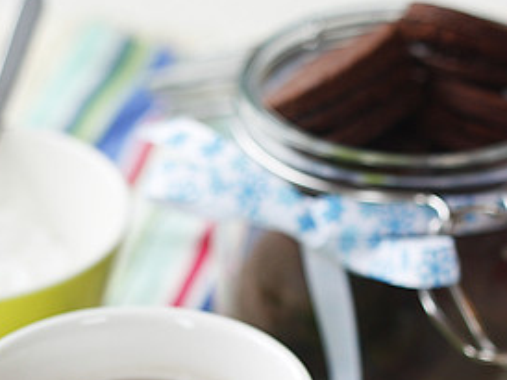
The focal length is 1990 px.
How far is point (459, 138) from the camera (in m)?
0.57
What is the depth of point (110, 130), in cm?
74.6
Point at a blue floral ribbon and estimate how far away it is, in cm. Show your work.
Location: (298, 212)
Edge pixels: (154, 152), (457, 267)
Span in pixels = sqrt((457 - 154)^2 + (267 - 152)^2) = 324 px
Actual span ≈ 9.1 cm
Depth = focal length * actual span / span in pixels = 1990 * 9.1 / 324 = 55.9 cm
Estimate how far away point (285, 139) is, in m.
0.56
